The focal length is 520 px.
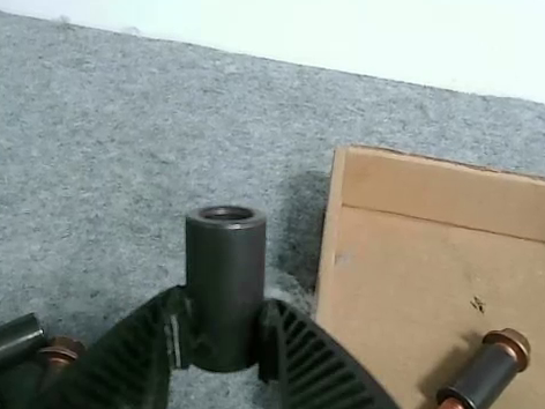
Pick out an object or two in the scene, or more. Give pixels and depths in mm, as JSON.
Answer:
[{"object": "sleeve", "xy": [224, 266], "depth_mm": 118}, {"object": "cardboard box", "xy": [447, 178], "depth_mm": 291}]

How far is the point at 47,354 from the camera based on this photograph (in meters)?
0.204

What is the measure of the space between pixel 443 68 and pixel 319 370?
0.392m

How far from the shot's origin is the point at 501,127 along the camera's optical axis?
0.407 meters

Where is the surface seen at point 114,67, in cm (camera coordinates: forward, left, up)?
(41.0, 12.5, 10.9)

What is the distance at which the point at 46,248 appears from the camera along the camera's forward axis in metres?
0.262

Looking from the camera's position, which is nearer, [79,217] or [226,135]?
[79,217]

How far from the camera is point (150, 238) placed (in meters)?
0.276

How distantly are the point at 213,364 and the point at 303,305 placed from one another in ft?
0.448

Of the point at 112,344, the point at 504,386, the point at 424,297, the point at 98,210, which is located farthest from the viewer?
the point at 98,210

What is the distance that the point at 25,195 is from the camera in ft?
0.950

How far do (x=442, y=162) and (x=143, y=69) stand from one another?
24.6cm

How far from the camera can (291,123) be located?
37.8cm

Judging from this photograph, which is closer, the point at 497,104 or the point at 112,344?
the point at 112,344

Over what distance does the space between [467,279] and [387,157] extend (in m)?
0.077

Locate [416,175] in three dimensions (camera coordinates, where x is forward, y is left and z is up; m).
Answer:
(0.292, -0.079, 0.016)

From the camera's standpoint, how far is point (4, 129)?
13.11 inches

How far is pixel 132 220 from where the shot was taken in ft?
0.934
